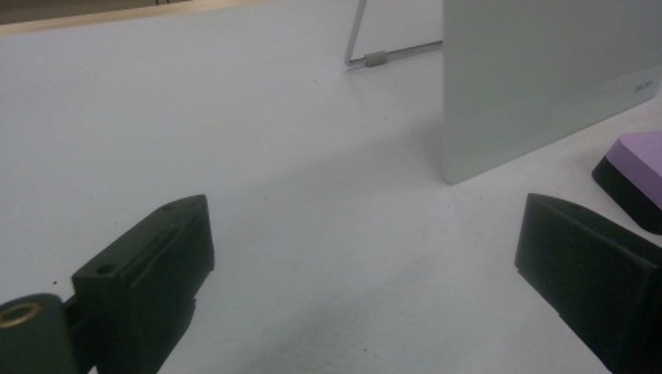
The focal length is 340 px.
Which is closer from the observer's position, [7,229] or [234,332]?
[234,332]

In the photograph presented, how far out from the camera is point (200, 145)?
8.41 inches

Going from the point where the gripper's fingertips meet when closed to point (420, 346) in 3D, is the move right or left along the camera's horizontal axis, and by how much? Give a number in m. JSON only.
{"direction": "right", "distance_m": 0.026}

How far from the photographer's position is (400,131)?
0.750 feet

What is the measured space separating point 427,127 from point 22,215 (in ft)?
0.78

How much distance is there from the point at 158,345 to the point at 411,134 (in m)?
0.20

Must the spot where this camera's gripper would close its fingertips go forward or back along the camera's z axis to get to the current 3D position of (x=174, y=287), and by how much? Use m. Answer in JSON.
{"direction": "back", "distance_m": 0.043}

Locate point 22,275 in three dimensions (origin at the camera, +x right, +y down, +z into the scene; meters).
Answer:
(-0.136, 0.039, 0.149)

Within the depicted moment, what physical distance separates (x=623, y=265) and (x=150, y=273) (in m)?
0.09

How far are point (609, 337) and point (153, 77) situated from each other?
0.31m

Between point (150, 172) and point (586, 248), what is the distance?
0.20 metres

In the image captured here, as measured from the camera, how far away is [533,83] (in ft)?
0.64

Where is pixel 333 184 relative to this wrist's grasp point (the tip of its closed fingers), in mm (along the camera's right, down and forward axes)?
(-8, -9, 80)

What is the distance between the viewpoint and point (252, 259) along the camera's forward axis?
0.16 m

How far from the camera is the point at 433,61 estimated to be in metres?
0.30

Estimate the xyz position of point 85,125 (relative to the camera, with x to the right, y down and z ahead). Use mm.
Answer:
(-164, -41, 224)

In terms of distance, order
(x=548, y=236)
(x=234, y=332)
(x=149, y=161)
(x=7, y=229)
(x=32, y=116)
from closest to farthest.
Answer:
(x=548, y=236)
(x=234, y=332)
(x=7, y=229)
(x=149, y=161)
(x=32, y=116)

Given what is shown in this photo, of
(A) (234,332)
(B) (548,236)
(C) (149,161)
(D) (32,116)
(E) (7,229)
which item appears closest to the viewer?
(B) (548,236)

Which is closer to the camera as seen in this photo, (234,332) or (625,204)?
(234,332)

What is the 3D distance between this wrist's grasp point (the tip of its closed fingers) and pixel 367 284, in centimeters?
5.4

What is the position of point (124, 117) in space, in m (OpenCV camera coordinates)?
(-0.143, -0.048, 0.233)

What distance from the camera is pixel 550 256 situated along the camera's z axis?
3.13 inches

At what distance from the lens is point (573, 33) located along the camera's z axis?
7.70 inches

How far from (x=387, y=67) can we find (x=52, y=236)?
257mm

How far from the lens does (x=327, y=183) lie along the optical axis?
0.19 metres

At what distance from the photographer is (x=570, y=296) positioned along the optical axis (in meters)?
0.07
